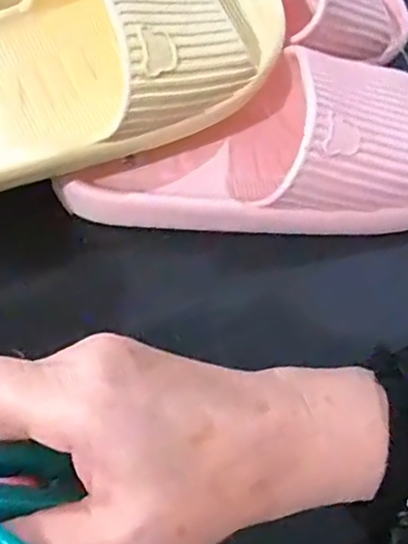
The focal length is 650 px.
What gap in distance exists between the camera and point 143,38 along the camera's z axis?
12.38 inches

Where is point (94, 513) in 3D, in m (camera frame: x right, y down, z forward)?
(-0.033, 0.074, 0.199)

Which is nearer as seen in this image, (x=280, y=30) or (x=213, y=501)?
(x=213, y=501)

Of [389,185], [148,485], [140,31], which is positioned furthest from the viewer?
[389,185]

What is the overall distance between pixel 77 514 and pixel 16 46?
9.91 inches

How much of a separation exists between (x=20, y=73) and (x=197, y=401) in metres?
0.220

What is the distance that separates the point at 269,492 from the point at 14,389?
87 mm

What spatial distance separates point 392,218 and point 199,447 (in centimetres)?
21.8

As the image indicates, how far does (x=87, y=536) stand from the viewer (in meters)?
0.195

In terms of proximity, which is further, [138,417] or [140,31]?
[140,31]

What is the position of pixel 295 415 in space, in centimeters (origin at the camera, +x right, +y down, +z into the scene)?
(3.1, 4.9, 22.3)

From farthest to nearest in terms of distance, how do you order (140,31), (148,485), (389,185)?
(389,185) → (140,31) → (148,485)

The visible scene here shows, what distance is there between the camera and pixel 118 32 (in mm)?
309

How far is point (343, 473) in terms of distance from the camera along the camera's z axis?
0.223 m

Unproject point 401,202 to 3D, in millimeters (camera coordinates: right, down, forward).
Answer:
(110, -39, 365)

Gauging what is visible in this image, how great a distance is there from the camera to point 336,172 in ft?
1.137

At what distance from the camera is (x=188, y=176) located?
0.378 metres

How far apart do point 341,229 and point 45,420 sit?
225mm

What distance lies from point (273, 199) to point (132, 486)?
0.639 feet

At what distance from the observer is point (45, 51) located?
0.350m

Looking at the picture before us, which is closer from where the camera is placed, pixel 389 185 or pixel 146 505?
pixel 146 505

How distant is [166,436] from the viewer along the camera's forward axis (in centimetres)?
19.9

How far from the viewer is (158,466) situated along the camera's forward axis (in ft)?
0.649
